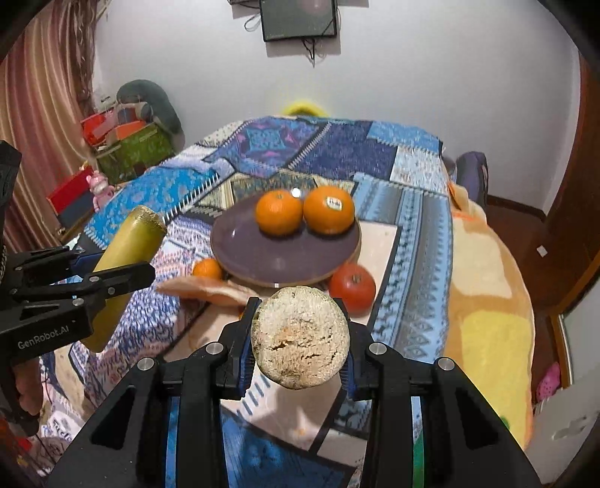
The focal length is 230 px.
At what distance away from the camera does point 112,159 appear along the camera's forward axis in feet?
3.662

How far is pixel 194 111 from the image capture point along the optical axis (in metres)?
1.282

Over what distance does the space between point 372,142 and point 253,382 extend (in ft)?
1.731

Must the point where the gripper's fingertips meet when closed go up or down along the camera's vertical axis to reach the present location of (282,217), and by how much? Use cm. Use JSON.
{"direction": "up", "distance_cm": 7.4}

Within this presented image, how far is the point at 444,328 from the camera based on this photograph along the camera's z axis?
0.637 ft

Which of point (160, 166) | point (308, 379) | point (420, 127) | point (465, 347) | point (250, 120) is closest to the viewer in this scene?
point (308, 379)

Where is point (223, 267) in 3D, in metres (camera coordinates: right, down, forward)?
(-0.078, 0.021, 0.252)

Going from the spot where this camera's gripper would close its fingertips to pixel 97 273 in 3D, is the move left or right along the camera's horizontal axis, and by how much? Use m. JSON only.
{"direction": "left", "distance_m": 0.116}

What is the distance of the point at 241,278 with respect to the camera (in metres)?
0.240

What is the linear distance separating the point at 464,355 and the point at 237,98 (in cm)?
155.3

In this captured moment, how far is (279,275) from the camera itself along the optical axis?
10.06 inches

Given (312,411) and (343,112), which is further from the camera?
(343,112)

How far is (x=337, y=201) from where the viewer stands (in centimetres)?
27.1

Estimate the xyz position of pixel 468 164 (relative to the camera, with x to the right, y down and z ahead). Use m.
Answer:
(1.011, -0.485, 0.985)

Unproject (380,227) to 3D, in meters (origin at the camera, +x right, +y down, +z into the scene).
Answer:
(0.123, -0.030, 0.312)

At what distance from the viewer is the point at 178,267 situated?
287 mm

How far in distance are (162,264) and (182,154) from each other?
0.370 m

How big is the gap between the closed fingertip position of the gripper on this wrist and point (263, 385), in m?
0.098

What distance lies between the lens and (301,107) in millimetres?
1166

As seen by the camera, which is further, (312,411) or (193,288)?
(193,288)

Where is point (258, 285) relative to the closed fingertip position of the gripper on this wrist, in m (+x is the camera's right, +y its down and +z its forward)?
(-0.039, 0.005, 0.125)

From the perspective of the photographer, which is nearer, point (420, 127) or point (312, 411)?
point (312, 411)

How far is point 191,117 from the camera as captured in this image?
51.89 inches

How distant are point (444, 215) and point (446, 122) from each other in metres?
1.183

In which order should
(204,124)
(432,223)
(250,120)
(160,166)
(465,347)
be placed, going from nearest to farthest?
(465,347), (432,223), (160,166), (250,120), (204,124)

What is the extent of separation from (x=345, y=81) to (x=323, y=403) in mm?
1383

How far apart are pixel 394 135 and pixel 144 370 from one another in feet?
2.030
